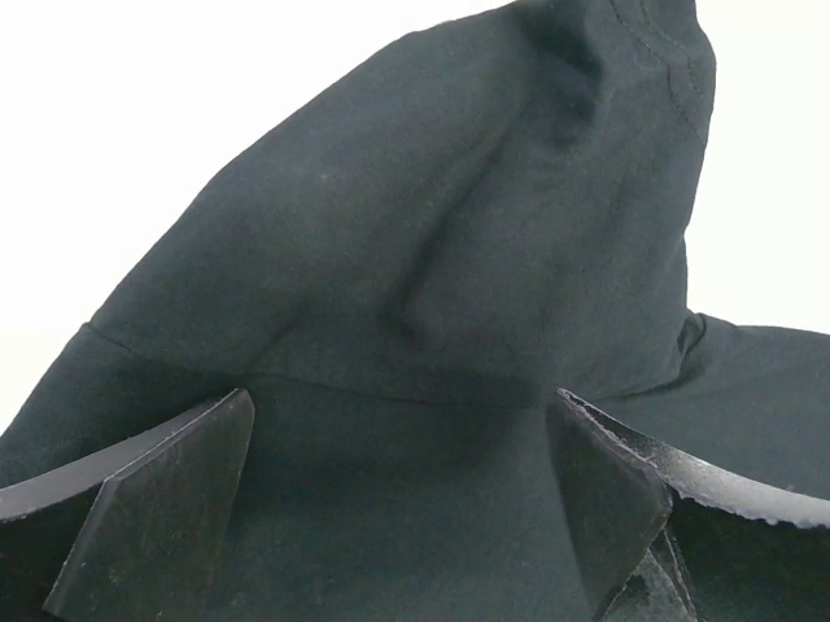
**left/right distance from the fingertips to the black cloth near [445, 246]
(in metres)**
Maybe 0.015 metres to the right.

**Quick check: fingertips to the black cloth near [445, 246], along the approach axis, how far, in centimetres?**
I'd say 3.2 centimetres.

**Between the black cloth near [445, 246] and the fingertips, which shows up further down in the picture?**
In the picture, the fingertips appear further down.

